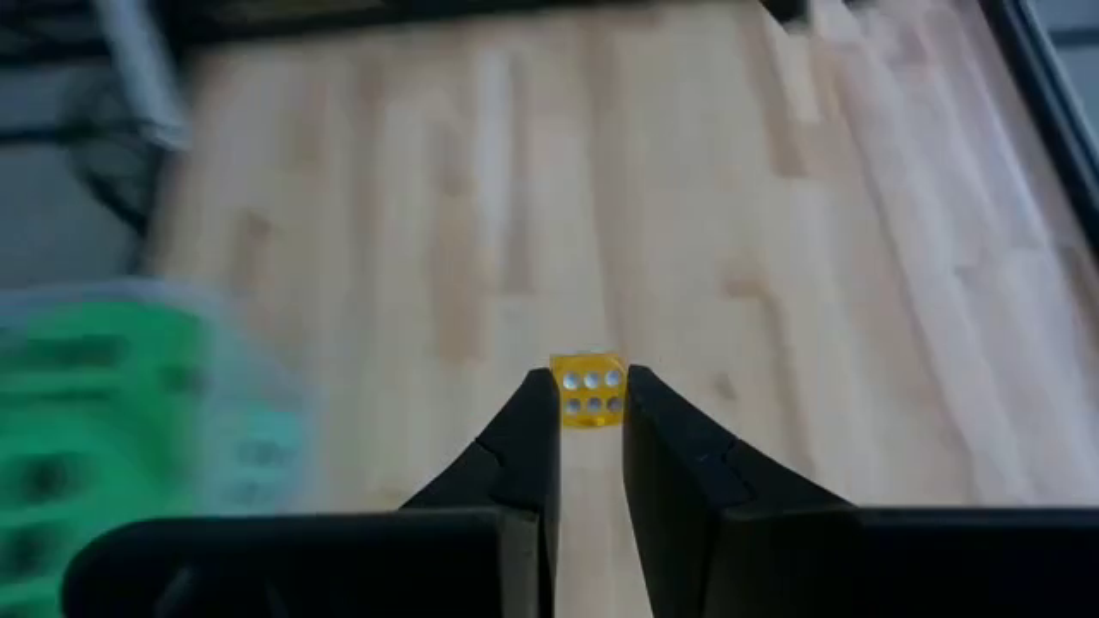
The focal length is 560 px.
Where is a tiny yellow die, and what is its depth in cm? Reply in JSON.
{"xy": [589, 375], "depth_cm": 10.7}
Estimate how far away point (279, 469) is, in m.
0.375
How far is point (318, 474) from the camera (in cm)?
39.2
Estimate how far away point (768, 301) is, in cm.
41.1
